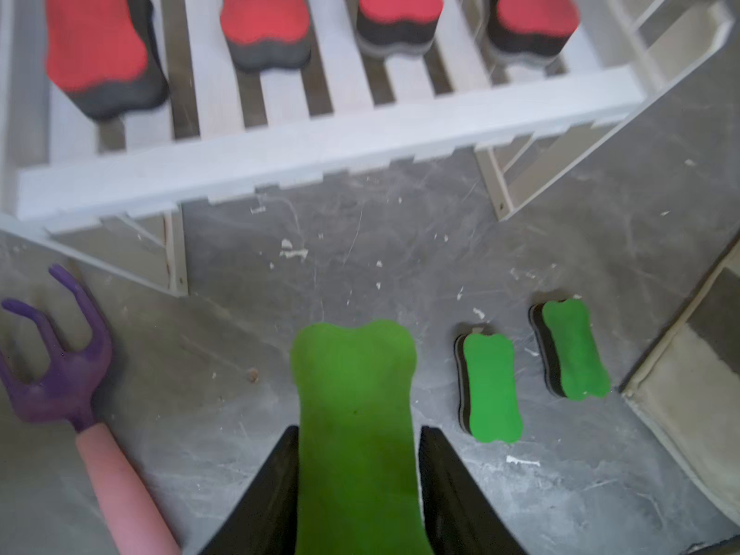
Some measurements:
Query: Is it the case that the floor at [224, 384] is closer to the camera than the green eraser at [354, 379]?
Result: no
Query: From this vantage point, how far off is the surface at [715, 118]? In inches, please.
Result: 13.5
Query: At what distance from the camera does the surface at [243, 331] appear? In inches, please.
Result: 9.7
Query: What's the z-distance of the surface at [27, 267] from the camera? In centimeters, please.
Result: 23.9
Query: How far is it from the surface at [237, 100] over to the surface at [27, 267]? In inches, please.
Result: 9.7
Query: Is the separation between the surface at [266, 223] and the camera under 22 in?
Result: yes
